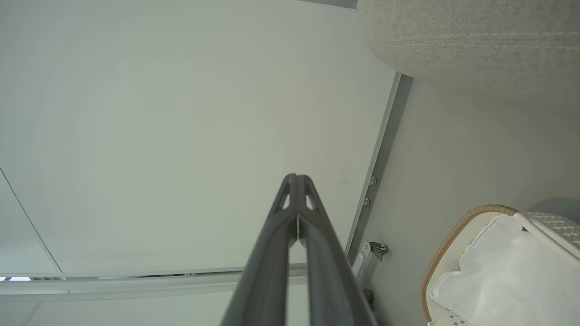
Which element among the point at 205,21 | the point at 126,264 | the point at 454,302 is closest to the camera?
the point at 454,302

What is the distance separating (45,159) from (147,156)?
0.294 meters

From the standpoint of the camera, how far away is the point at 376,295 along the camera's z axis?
0.853m

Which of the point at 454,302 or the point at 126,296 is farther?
the point at 126,296

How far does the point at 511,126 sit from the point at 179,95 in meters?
0.752

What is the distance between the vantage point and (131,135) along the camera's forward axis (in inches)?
24.53

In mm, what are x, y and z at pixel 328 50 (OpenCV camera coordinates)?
(104, -299, 587)

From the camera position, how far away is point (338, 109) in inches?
26.29

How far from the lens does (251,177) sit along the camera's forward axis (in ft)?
2.440

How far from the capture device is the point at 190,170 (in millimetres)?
702

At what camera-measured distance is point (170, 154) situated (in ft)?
2.186

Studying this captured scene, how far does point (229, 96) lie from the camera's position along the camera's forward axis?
616mm

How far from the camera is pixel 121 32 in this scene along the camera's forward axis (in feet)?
1.677

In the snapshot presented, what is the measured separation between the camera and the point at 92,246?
79.3 centimetres

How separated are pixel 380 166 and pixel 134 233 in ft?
3.074

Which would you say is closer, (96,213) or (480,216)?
(480,216)

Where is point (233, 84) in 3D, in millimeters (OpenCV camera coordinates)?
(-151, -212, 603)

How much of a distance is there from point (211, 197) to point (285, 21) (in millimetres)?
577

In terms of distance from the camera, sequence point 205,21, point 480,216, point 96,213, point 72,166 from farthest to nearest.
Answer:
point 96,213
point 72,166
point 205,21
point 480,216

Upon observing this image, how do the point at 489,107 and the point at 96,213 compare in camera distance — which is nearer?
the point at 489,107

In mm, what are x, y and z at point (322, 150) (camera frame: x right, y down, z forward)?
(109, -38, 727)

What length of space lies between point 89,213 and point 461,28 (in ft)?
3.354

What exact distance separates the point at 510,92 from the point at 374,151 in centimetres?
58.2
